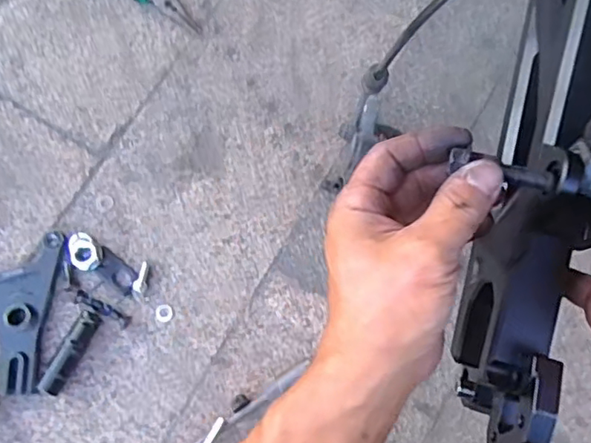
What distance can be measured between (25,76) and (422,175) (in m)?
0.467

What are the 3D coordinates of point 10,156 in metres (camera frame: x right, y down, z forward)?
(-0.288, -0.066, 0.566)

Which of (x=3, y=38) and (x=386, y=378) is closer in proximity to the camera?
(x=386, y=378)

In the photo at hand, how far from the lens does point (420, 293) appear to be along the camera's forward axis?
251mm

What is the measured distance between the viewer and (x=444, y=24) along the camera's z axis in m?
0.615

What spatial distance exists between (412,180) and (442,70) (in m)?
0.349

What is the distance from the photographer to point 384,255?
10.19 inches

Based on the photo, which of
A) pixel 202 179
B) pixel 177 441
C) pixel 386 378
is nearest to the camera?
pixel 386 378

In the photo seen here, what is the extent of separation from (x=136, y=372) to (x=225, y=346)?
0.276ft

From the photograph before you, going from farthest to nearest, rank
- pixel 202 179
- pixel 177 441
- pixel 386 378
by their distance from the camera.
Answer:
pixel 202 179, pixel 177 441, pixel 386 378

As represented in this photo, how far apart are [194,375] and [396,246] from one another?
0.333 m

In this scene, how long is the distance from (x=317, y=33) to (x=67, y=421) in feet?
1.493

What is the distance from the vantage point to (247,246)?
557mm

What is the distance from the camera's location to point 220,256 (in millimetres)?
554

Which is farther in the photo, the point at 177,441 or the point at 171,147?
the point at 171,147

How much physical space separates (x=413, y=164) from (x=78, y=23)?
46.3 cm

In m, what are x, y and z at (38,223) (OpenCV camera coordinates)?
(-0.253, 0.002, 0.555)

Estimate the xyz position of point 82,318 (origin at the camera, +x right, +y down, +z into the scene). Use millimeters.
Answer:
(-195, 88, 520)

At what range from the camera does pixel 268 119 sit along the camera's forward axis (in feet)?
1.924

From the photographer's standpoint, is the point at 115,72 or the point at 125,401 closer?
the point at 125,401

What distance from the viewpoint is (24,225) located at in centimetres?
55.2

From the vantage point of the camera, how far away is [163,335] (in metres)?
0.536

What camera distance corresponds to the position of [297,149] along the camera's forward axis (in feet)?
1.907
